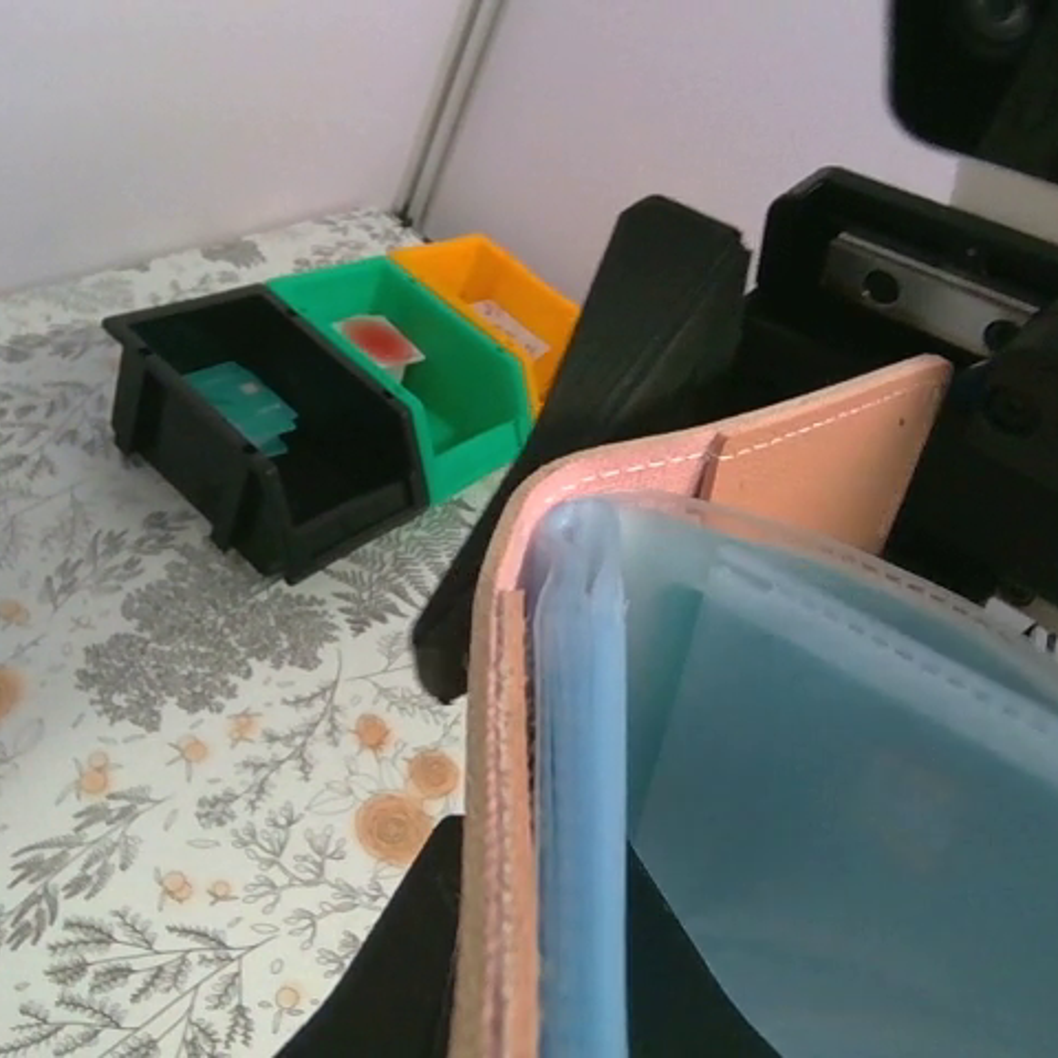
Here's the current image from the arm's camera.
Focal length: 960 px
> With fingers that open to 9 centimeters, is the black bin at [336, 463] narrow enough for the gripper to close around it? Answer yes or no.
No
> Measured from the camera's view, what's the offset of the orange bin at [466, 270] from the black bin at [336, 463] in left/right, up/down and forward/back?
7.7 centimeters to the right, 17.2 centimeters up, 16.6 centimeters forward
